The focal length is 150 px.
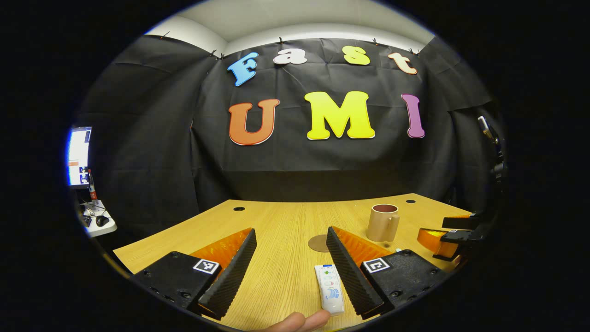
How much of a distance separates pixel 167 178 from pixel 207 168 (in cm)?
24.3

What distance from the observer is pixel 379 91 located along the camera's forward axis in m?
0.609

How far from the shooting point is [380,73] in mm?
597

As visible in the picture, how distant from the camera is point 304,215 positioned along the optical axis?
1.724 ft

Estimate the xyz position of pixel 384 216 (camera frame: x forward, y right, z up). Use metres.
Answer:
(0.278, 0.214, -0.127)

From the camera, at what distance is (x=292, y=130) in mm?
687

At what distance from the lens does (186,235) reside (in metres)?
0.307

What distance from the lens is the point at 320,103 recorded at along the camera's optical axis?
0.667m

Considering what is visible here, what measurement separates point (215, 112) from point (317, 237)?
2.679 feet

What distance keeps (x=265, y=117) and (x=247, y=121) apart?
99mm

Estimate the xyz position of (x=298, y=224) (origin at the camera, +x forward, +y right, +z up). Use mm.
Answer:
(444, 20, -207)

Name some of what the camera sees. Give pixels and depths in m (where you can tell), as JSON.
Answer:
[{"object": "toothpaste", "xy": [329, 288]}, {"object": "cup", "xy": [383, 222], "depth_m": 0.278}, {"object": "coaster", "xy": [319, 243], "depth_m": 0.326}, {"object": "worktop", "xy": [276, 221], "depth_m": 0.471}]

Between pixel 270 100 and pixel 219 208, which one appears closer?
pixel 219 208

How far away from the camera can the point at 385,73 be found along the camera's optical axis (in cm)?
58.9

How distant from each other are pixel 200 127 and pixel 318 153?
649 millimetres

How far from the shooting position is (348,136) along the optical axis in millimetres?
662
